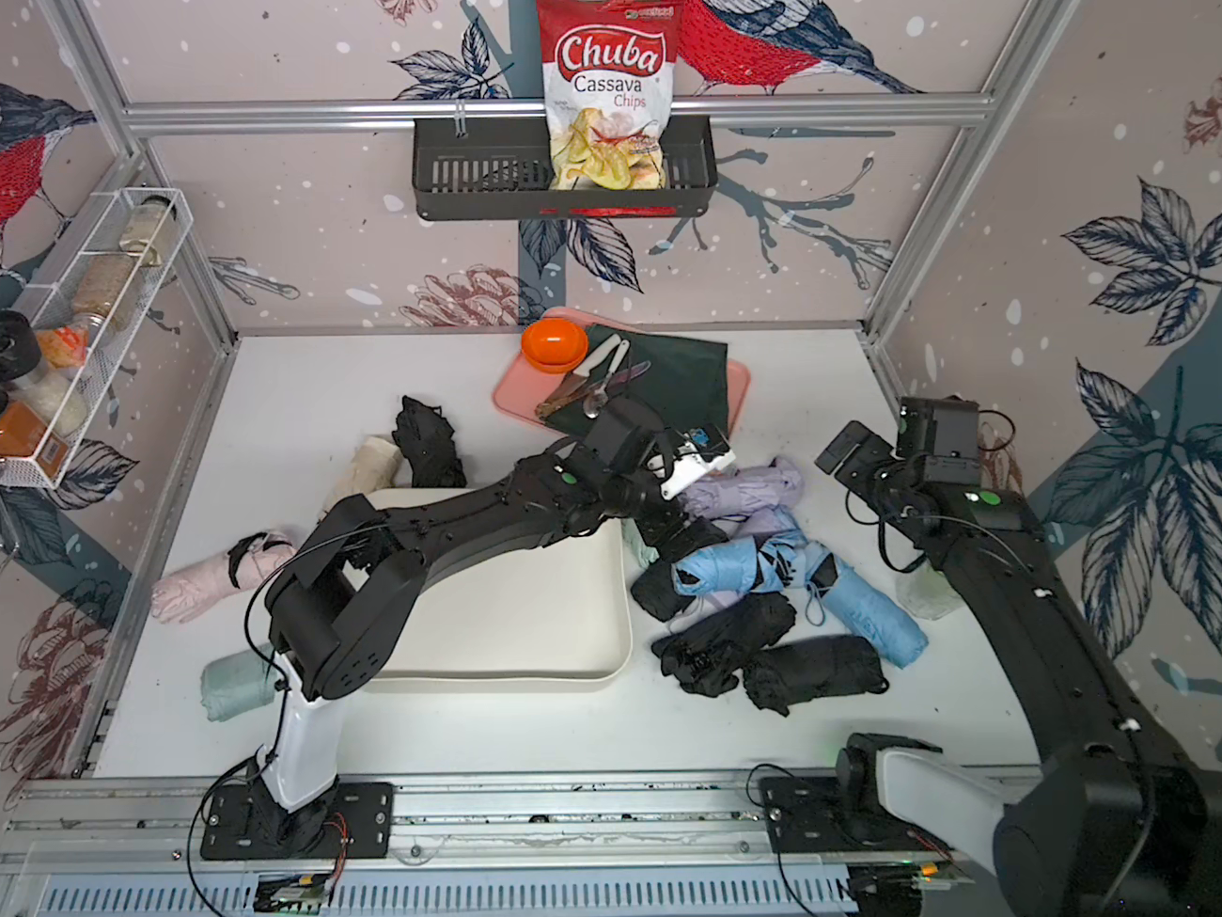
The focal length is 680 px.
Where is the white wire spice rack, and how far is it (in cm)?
(19, 409), 63.2 cm
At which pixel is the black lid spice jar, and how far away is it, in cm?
(3, 344), 62.9 cm
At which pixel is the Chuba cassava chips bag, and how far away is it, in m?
(607, 62), 0.827 m
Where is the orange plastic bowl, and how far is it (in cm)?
(549, 344), 115.2 cm
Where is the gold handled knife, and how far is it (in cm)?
(578, 376), 115.6 cm
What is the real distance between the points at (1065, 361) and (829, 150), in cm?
43.5
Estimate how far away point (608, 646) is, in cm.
87.4
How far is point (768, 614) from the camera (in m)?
0.84
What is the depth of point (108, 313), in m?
0.76
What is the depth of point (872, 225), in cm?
115.3
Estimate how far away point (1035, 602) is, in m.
0.49
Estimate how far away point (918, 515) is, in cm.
58.0
